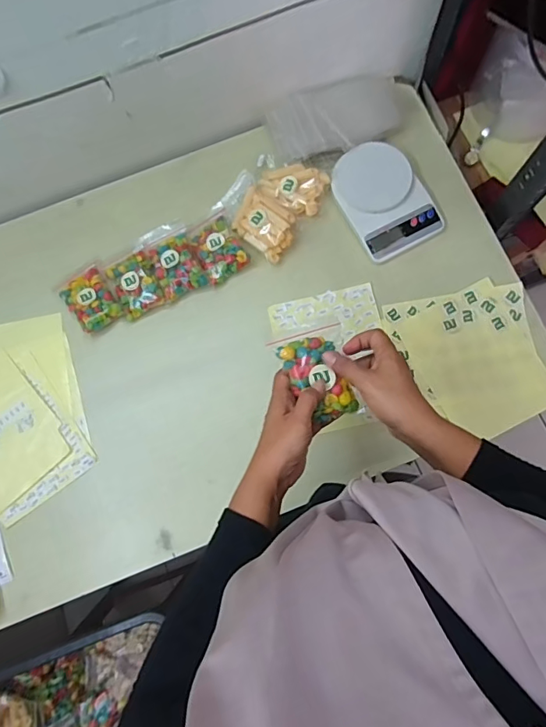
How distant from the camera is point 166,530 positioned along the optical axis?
26.35 inches

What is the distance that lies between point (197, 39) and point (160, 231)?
0.868 feet

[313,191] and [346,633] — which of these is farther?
[313,191]

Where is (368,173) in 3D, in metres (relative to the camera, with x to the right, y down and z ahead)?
(0.148, -0.296, 0.719)

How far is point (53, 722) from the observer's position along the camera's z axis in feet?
2.53

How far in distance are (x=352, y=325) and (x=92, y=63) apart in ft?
1.61

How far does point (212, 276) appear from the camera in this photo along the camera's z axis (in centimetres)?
72.1

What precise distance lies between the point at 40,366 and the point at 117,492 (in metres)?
0.23

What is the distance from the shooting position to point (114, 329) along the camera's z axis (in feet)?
2.38

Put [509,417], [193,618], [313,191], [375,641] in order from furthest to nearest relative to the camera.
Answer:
[313,191] → [509,417] → [193,618] → [375,641]

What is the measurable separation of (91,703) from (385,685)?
0.82 metres

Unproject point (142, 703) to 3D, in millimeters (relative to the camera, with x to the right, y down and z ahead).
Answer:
(-106, 278, 378)

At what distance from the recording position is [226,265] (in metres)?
0.72

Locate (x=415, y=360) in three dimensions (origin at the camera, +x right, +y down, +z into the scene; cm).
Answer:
(21.4, -0.5, 69.5)

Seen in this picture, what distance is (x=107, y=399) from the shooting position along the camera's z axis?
28.02 inches

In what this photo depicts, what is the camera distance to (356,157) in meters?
0.72

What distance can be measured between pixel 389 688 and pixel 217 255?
619mm

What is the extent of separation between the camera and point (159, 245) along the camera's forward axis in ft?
2.41

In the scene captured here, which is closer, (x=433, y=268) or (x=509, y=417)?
(x=509, y=417)

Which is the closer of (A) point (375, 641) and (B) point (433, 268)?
(A) point (375, 641)

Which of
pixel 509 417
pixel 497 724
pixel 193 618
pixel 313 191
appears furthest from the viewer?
pixel 313 191

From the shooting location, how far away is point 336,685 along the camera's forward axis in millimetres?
216

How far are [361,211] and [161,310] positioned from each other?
0.35 metres
